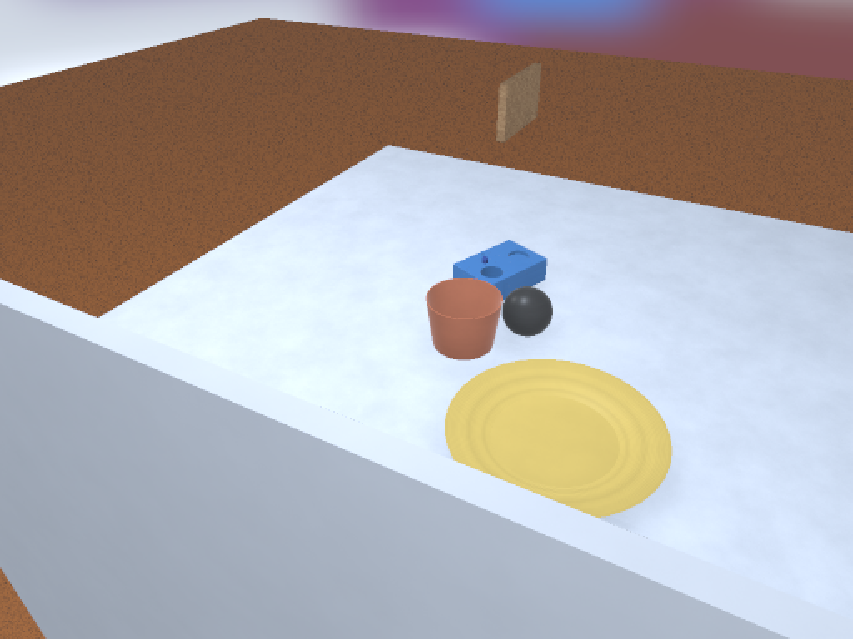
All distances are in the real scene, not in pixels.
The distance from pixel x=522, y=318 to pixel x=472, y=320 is 3.2 inches.
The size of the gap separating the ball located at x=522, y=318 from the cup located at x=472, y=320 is 0.4 inches.
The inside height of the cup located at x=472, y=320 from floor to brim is 2.5 inches.
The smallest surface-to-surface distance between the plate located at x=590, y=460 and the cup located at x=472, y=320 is 1.6 inches.
